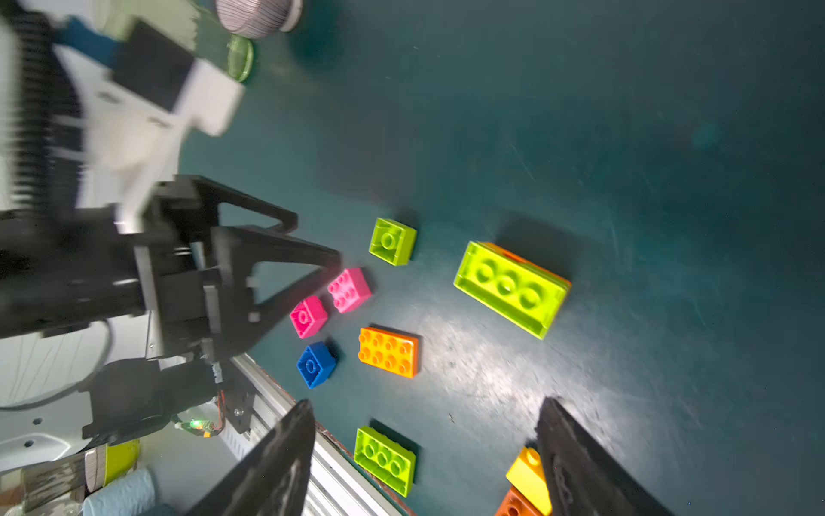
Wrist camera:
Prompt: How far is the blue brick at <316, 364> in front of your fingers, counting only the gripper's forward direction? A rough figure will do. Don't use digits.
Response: seven inches

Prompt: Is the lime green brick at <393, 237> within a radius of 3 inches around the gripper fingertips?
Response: no

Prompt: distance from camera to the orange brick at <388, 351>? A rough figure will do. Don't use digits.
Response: eleven inches

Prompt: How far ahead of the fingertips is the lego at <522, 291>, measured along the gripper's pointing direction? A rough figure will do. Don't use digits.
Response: four inches

